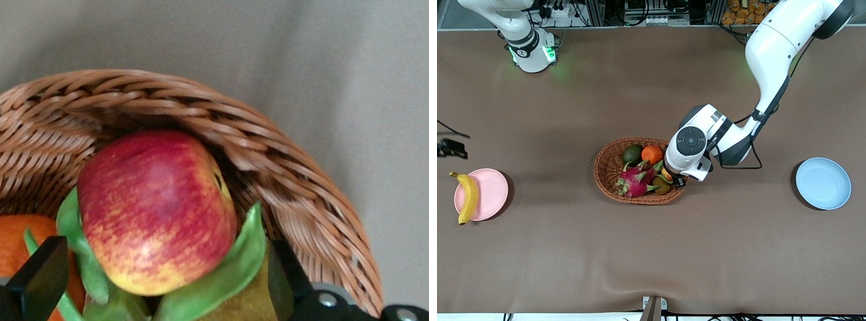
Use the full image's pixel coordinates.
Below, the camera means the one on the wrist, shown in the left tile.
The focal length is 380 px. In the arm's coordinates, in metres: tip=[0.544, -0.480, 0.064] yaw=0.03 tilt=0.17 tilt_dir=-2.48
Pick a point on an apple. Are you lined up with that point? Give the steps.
Apple: pixel (156, 224)
Where the gripper would land: (168, 266)
Error right in the image ≈ -0.001 m
Error up in the image ≈ 0.026 m
Image right, in the arm's axes = (cos(yaw), sin(yaw)) = (cos(0.03), sin(0.03)) = (1.000, 0.030)
Image up, in the arm's axes = (-sin(yaw), cos(yaw)) = (-0.030, 1.000)
Move = error right × image right + error up × image up = -0.001 × (1.000, 0.030) + 0.026 × (-0.030, 1.000) = (-0.002, 0.026) m
Target = tip + move = (0.544, -0.480) + (-0.002, 0.026) = (0.542, -0.454) m
Length of the move = √((-0.002)² + 0.026²) = 0.026 m
Lined up (within 0.02 m)? 0.026 ≥ 0.02, so no
